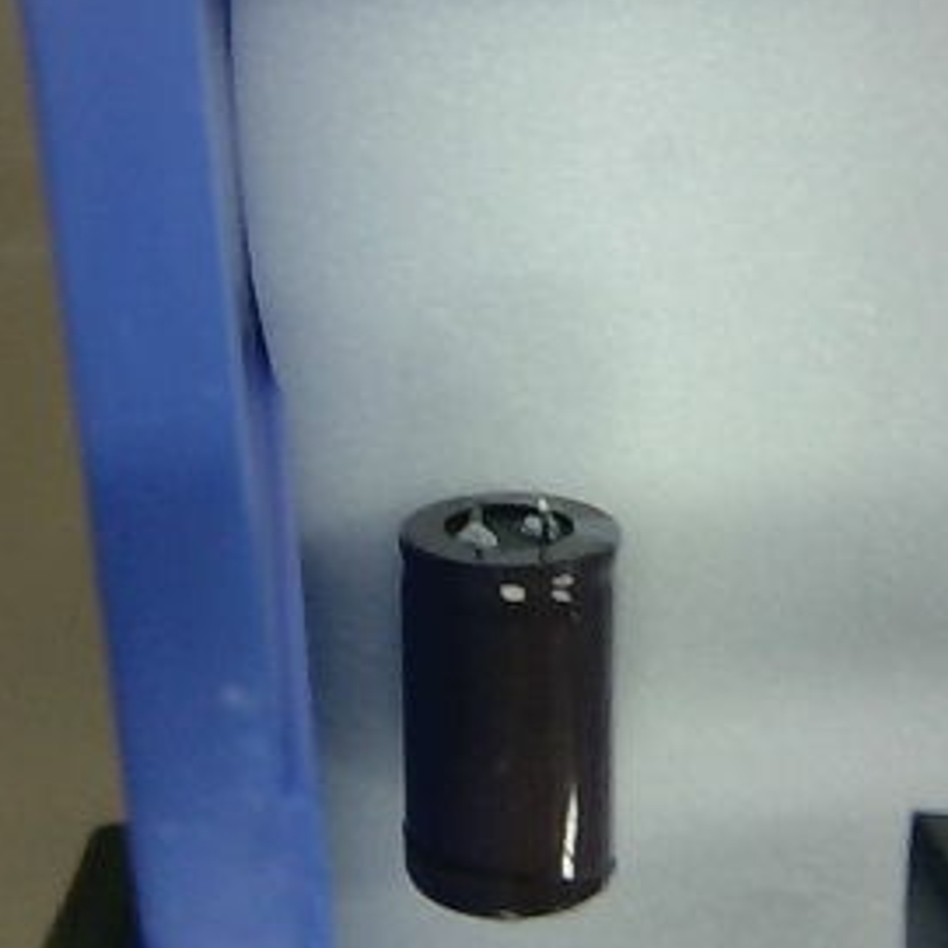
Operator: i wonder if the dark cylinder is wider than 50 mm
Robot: No
